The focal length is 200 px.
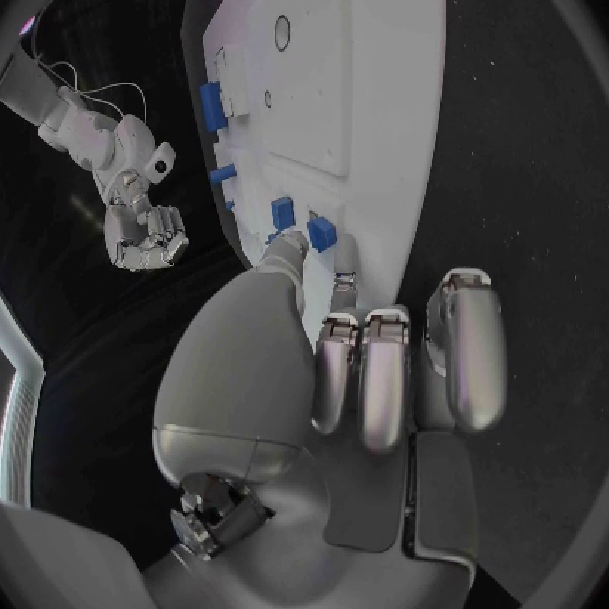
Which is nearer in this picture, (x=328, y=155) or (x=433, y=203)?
(x=433, y=203)

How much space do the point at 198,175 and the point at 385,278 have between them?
3.483ft

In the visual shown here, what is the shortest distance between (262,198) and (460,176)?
209 millimetres

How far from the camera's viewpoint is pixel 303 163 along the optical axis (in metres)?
0.144

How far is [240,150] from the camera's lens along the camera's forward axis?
0.230 meters

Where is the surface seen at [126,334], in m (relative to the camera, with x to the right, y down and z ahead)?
(-0.943, 0.144, 0.818)

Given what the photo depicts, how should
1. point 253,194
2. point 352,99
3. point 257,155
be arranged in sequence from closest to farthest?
point 352,99 → point 257,155 → point 253,194

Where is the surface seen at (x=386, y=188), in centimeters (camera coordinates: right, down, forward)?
(4.5, -5.0, 9.8)

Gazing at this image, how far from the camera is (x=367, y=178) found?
0.105m

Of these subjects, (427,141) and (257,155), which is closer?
(427,141)

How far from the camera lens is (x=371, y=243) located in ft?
0.406

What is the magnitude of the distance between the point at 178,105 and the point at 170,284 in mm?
740

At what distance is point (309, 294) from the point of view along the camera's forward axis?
0.228 m

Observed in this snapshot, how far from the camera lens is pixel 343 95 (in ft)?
0.277

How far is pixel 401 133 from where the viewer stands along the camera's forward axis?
0.076 m

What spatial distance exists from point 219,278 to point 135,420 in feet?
2.367

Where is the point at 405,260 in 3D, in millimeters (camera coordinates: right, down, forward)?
(60, -20, 109)

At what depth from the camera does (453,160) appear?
2.60 inches

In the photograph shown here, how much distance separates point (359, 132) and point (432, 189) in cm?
4.7

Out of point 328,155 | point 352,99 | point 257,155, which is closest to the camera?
point 352,99

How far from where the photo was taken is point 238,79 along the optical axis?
6.02 inches

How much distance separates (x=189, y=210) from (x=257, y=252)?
0.857m
